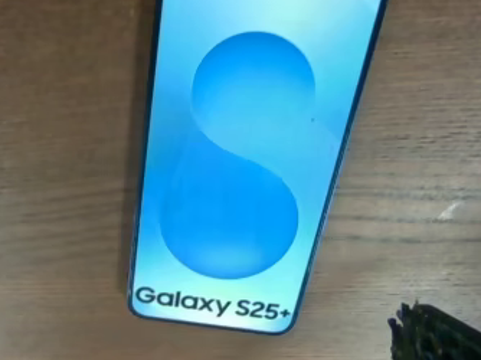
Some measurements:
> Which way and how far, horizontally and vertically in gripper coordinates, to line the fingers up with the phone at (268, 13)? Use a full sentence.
The in-plane displacement from the gripper axis to the phone at (268, 13) amounts to 0.027 meters to the right and 0.048 meters up.
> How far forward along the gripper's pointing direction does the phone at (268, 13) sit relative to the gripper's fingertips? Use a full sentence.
In the pointing direction, the distance still to close between the jaws and the phone at (268, 13) is 0.091 meters.
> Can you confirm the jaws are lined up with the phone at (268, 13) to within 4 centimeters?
Nope.
